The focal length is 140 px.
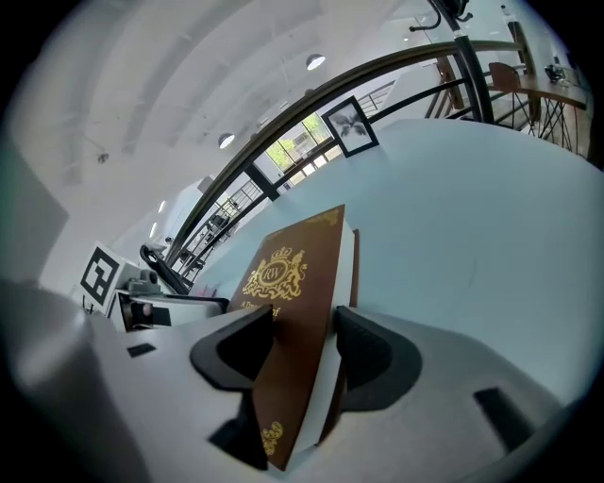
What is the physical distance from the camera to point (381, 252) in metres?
0.140

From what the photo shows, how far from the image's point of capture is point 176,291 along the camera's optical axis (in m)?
0.699

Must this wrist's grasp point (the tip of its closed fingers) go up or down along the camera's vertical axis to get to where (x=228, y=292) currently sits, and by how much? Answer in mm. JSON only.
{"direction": "down", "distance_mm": 83}

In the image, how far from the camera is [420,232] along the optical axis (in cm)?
12.3

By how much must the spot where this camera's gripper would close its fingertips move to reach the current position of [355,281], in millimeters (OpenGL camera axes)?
(58, 8, -26)

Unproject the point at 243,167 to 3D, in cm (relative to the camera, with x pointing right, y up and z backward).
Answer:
(-29.0, 33.2, -61.5)

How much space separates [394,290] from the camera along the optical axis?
0.108 m

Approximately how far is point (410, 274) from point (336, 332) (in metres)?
0.081

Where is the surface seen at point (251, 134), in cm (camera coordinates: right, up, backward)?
(-217.0, 420.5, -492.3)

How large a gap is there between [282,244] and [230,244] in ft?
1.777

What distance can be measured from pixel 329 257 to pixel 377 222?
95 millimetres

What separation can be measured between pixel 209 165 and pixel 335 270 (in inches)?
232.89

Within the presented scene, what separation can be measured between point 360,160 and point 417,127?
202 mm

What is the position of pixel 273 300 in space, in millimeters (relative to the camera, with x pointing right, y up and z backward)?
(-29, -61, -126)

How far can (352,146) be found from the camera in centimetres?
37.2

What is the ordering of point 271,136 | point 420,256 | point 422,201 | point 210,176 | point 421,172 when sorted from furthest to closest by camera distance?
point 210,176 > point 271,136 > point 421,172 > point 422,201 > point 420,256

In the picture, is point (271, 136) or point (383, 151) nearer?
point (383, 151)

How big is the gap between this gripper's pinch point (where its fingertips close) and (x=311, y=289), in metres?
0.018

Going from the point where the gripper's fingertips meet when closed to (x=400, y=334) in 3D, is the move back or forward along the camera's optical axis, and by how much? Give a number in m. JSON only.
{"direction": "back", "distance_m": 0.052}

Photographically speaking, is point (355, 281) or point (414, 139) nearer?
point (355, 281)

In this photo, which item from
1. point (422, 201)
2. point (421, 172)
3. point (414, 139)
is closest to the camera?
point (422, 201)

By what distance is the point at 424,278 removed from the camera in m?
0.096

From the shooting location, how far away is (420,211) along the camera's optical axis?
5.39 inches

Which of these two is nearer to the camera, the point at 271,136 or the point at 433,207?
the point at 433,207

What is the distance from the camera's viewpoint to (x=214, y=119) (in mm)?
3204

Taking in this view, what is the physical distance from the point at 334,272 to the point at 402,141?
0.378 metres

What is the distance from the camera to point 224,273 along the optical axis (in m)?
0.417
